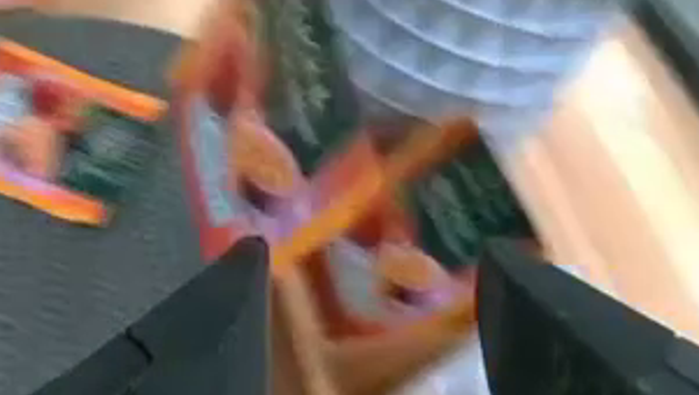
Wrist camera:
What depth would a depth sensor at the camera report for the spot at (481, 210)? Answer: 25.6 cm
What depth would a depth sensor at the camera report for the spot at (270, 36)? Answer: 15.6 cm
What depth would a depth sensor at the camera report for the spot at (87, 187)? Answer: 29.1 cm
What depth would a depth sensor at the camera report for the spot at (683, 393)? Answer: 6.9 cm
What depth would a depth sensor at the camera report for the spot at (447, 361)? Answer: 25.7 cm
What depth would a depth sensor at the camera report for the spot at (591, 335)? Answer: 8.0 cm
